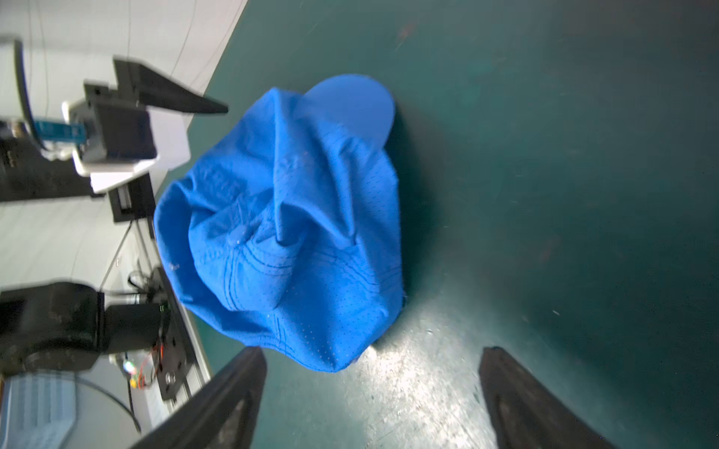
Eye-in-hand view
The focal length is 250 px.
(1) How far into the scene is point (451, 224), counting from the camera?
1. 193 millimeters 2. 416 millimeters 3. 1928 millimeters 4. 896 millimeters
Solution: 1.
(2) how far is it point (308, 111) to point (545, 306)
1. 393 millimeters 2. 189 millimeters
Solution: 2.
(3) In this image, is point (545, 306) over 280 millimeters away from the camera?
1. No 2. Yes
Solution: 1.
(4) Guess how far point (606, 97) is from the lens.
1. 227 millimeters 2. 161 millimeters 3. 320 millimeters
Solution: 2.
